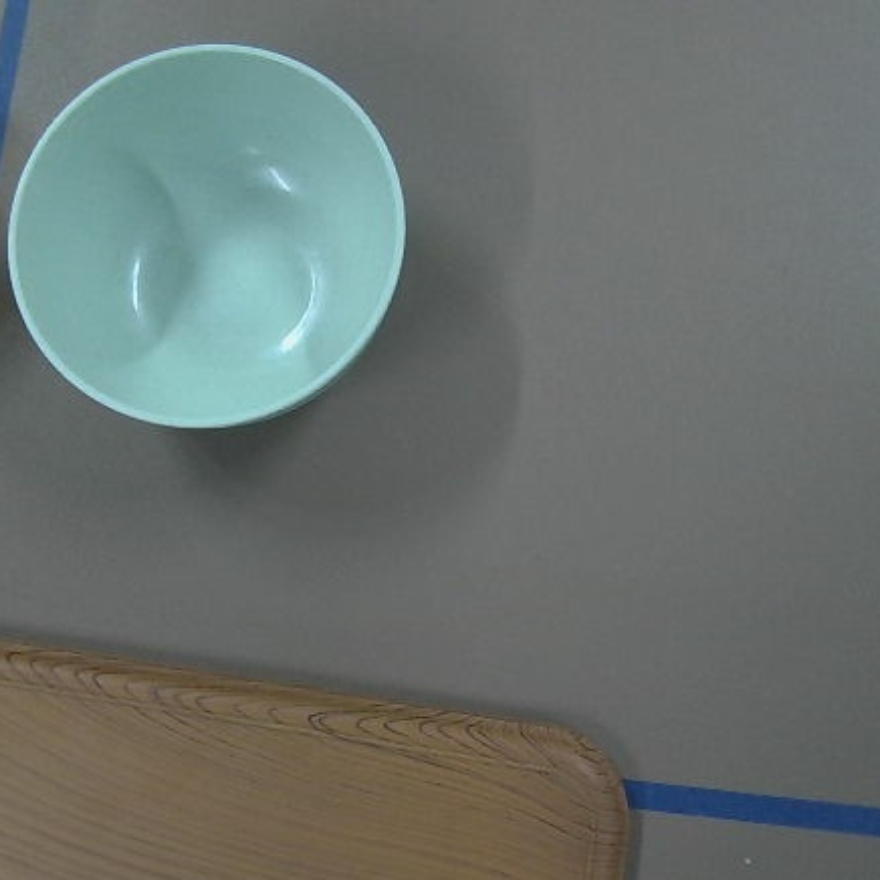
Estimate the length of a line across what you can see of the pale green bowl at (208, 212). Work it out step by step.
Actual size: about 13.5 cm
Edge pixels: (9, 235), (404, 235)
Apparent size = 404 - 9 = 395 px
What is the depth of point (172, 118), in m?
0.344
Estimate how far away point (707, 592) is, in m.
0.348
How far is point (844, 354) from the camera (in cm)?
35.9
